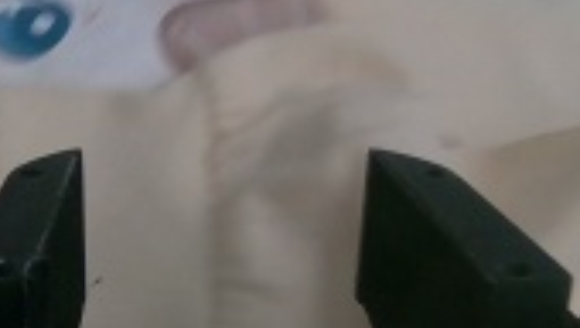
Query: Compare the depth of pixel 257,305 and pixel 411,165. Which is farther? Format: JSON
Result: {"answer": "pixel 257,305"}
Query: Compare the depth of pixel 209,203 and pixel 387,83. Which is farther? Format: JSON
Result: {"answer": "pixel 387,83"}
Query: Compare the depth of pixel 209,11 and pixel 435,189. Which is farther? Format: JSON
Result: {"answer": "pixel 209,11"}
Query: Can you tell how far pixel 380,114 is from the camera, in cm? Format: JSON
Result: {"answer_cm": 14.9}
